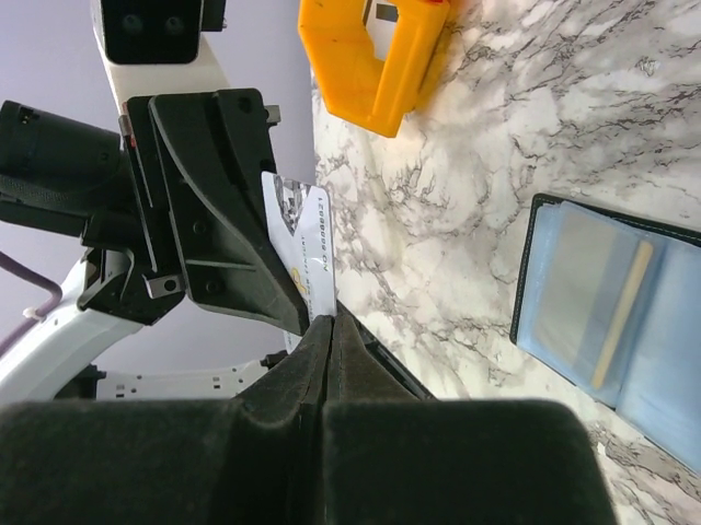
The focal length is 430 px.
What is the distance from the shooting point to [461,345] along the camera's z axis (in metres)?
0.375

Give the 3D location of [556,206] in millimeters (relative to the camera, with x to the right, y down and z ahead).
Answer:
(117, -34, 245)

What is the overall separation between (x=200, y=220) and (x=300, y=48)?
2.171 ft

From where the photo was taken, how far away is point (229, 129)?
0.637 feet

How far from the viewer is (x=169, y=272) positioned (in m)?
0.219

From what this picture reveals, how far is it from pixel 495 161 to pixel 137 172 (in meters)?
0.229

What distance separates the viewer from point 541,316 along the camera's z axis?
26.2cm

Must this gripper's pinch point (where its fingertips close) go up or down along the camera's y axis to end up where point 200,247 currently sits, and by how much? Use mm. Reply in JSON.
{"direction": "up", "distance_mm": 28}

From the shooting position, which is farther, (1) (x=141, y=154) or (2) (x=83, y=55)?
(2) (x=83, y=55)

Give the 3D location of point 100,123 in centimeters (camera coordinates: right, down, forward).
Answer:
(-40.8, -22.9, 68.6)

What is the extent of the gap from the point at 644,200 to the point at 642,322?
0.190ft

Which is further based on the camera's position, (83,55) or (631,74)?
(83,55)

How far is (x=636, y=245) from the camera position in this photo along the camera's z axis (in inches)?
7.87

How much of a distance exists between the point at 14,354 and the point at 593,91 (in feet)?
1.494

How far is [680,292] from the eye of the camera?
0.603ft

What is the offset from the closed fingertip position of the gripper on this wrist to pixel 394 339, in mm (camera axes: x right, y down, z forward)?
(56, 69, 365)

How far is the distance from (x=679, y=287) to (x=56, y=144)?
315mm

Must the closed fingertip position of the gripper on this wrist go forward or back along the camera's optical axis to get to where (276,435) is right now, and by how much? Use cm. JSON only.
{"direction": "back", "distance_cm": 10.5}

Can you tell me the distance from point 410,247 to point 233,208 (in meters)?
0.286

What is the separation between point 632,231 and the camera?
20.2cm

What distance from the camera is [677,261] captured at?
0.608ft

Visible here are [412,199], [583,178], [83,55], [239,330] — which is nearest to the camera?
[583,178]

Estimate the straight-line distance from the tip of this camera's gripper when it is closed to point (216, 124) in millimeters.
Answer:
112

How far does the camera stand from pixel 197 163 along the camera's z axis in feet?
0.609

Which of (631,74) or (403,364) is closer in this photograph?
(631,74)

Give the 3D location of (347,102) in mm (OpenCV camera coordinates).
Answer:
(-5, -151, 399)

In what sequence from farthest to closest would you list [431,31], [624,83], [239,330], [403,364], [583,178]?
[239,330] > [403,364] > [431,31] > [583,178] > [624,83]
